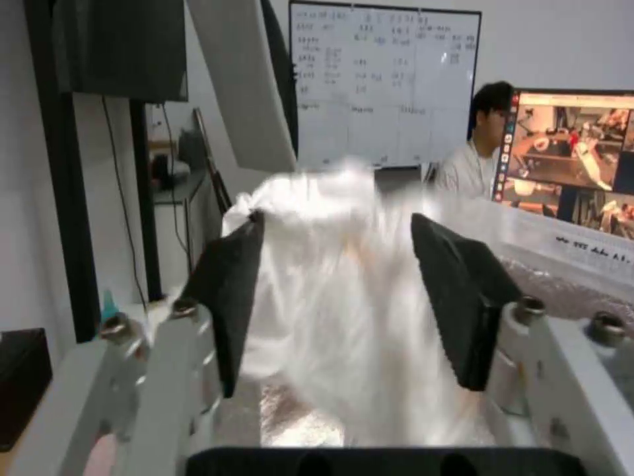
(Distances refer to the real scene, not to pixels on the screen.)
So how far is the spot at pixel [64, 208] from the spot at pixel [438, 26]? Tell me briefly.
2850 mm or so.
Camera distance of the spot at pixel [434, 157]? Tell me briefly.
Roughly 3003 mm from the viewpoint.
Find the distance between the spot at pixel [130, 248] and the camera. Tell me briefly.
Close to 1148 mm.
